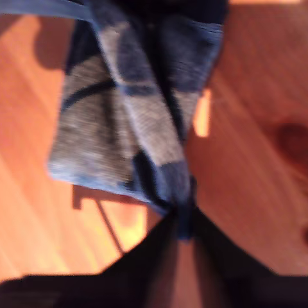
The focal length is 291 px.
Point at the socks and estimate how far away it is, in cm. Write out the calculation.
Location: (100, 128)
Edge pixels: (63, 90), (194, 113)
Span in pixels = √((194 - 63)² + (113 - 90)²) = 133 px
True span ≈ 6.5 cm
Distance from the camera = focal length × true span / span in pixels = 291 × 6.5 / 133 = 14.2 cm
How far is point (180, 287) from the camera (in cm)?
16.2
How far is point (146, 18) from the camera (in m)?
0.14
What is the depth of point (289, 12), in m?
0.13
